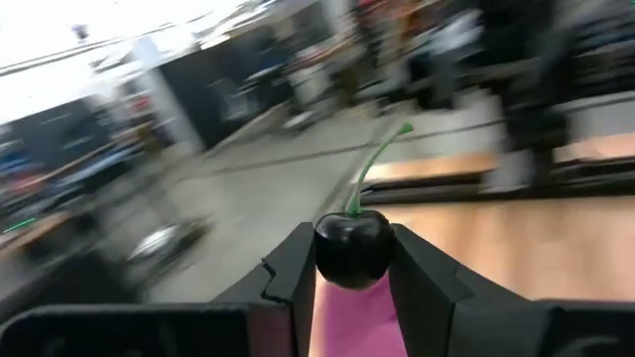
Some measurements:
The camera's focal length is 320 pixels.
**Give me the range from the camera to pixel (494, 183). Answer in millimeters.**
Approximately 548 mm.

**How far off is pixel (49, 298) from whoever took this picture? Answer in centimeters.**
Approximately 167.4 cm.

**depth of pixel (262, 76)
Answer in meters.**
Approximately 4.873 m.

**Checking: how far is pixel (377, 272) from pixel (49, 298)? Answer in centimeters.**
Approximately 222.2 cm.

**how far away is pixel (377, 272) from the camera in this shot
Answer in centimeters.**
Approximately 9.3 cm.

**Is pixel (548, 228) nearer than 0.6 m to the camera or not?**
Yep.

